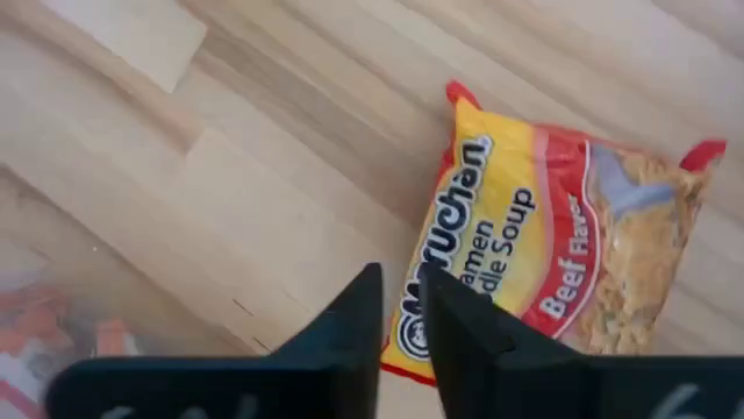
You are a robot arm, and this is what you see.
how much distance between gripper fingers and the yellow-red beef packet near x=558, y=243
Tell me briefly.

From the fingertips, the distance to the yellow-red beef packet near x=558, y=243 comes to 2.8 inches.

